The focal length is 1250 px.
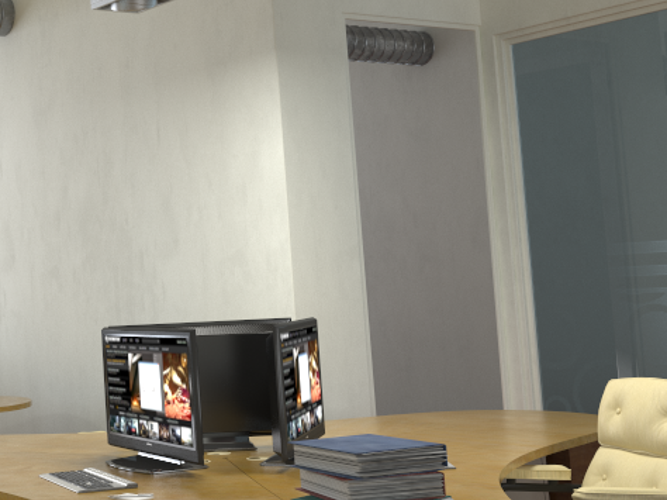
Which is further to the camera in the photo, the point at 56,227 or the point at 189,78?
the point at 56,227

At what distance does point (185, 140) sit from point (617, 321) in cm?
272

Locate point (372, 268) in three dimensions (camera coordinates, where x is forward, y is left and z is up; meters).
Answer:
(13.23, -0.36, -0.18)

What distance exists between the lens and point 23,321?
927 centimetres

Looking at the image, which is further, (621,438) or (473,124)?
(473,124)

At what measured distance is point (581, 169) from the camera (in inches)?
322

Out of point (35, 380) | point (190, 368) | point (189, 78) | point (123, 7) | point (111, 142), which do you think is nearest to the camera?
point (190, 368)

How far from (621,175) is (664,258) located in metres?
0.54

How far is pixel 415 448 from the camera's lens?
379cm

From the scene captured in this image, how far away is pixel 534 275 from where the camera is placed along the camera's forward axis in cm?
845

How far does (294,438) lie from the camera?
498 cm

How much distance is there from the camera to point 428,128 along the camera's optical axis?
1267cm

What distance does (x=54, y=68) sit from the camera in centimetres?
888

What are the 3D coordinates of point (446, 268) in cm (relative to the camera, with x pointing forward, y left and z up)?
(1258, -101, -17)

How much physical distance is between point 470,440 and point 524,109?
325cm

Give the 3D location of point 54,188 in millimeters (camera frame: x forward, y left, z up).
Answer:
(8921, 1975, 441)

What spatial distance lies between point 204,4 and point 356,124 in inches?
224

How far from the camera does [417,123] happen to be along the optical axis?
12761 millimetres

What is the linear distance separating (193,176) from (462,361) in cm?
530

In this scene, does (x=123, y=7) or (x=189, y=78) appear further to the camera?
(x=189, y=78)

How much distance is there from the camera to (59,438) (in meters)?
6.04

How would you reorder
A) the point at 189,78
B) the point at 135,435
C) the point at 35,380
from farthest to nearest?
the point at 35,380 > the point at 189,78 > the point at 135,435

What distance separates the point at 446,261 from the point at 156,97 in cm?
511
